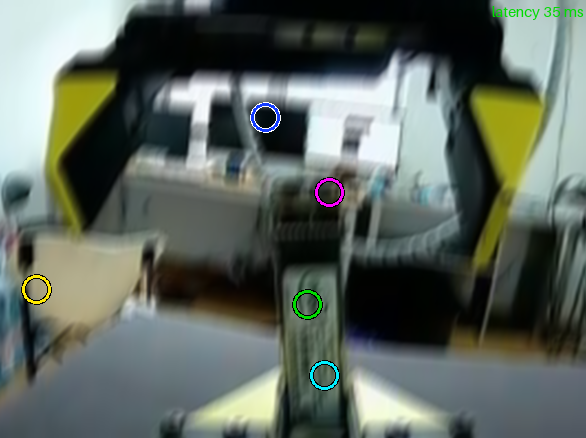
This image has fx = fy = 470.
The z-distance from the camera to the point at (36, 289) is 48.7 inches.
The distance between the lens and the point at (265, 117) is 106.4 inches.
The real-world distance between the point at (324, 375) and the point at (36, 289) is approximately 54.7 inches.
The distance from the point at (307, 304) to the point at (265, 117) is 105.4 inches.
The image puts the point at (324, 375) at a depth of 4.1 inches.
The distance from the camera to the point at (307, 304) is 4.0 inches.
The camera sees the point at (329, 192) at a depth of 4.0 inches.
